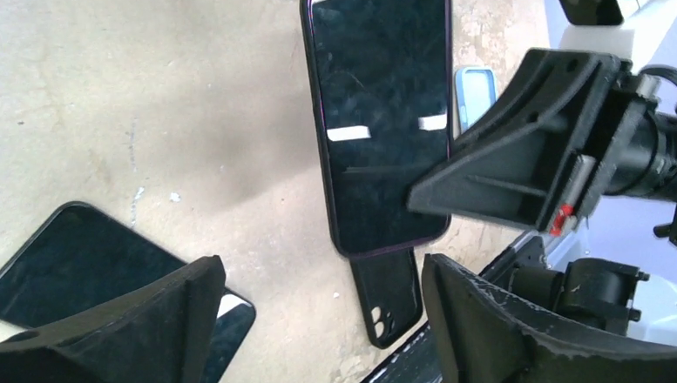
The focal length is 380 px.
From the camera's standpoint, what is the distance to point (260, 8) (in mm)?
288

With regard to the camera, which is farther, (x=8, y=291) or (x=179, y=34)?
(x=179, y=34)

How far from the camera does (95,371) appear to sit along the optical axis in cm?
7.5

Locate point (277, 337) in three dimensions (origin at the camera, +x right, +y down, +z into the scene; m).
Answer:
(-0.049, 0.118, 0.301)

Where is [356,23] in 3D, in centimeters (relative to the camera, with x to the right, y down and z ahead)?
(0.9, -7.9, 17.9)

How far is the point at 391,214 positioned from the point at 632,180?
144 mm

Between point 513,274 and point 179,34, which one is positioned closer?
point 179,34

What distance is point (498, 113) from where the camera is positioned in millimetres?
221

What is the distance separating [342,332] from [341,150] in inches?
8.36

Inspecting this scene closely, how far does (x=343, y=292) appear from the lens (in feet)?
1.128

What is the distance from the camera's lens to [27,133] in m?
0.204

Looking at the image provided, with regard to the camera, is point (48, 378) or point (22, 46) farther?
point (22, 46)

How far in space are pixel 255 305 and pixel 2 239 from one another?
159 millimetres

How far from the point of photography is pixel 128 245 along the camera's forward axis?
0.228 m

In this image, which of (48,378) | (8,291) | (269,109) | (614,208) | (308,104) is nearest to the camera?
(48,378)

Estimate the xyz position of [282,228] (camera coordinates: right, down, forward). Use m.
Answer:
(-0.045, 0.030, 0.302)

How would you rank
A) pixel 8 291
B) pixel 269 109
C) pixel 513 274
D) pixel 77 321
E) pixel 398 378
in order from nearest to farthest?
pixel 77 321 < pixel 8 291 < pixel 269 109 < pixel 398 378 < pixel 513 274

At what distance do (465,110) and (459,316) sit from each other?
376 millimetres

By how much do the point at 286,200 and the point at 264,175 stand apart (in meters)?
0.028

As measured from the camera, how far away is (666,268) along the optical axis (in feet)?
2.051

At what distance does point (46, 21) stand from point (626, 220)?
81.4 centimetres

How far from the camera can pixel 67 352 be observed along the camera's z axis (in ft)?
0.221

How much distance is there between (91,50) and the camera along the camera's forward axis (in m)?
0.221
